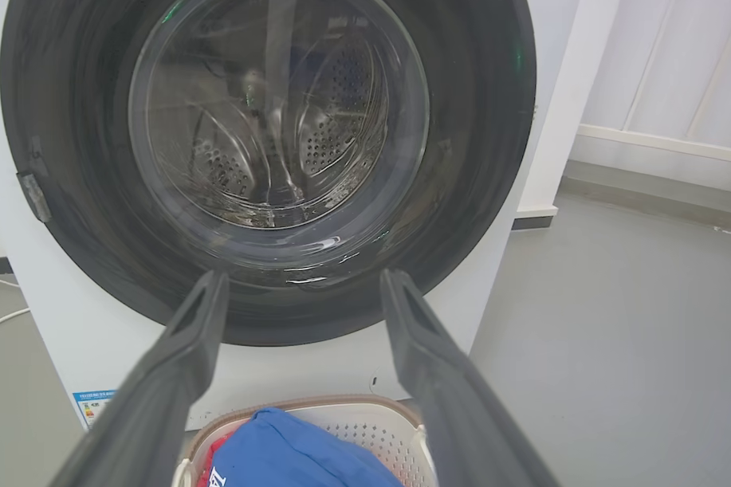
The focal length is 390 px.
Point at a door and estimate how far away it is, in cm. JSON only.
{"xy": [65, 102], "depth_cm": 33.7}
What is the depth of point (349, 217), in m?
0.50
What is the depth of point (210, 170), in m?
0.45
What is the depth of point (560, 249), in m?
1.18
